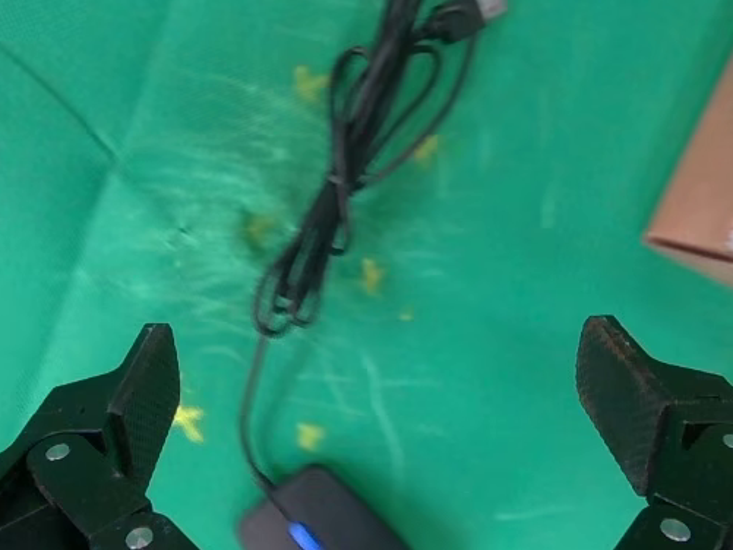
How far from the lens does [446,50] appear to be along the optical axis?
272mm

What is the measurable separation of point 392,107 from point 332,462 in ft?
0.541

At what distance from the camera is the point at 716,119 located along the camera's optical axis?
0.322 m

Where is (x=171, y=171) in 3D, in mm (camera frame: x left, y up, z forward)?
(75, 40, 244)

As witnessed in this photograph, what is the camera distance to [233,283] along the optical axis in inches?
10.36

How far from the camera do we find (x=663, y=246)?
0.329 m

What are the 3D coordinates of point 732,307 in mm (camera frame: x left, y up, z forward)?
(-206, -19, 367)

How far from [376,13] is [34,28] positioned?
0.414 ft

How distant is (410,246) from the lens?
0.288 metres

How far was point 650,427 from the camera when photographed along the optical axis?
0.117 meters

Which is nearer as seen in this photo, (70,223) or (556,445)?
(70,223)

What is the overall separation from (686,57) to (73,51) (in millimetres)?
273

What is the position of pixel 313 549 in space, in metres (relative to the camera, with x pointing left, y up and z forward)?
(0.025, -0.132, 0.299)

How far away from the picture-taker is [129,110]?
0.766 feet

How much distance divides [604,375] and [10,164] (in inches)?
8.16

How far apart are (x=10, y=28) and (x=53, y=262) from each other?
0.270 feet

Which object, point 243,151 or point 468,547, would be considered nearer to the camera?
point 243,151

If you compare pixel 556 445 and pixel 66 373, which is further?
pixel 556 445

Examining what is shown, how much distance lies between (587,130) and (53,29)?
229mm

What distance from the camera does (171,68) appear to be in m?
0.235

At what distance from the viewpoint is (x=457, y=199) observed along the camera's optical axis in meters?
0.290
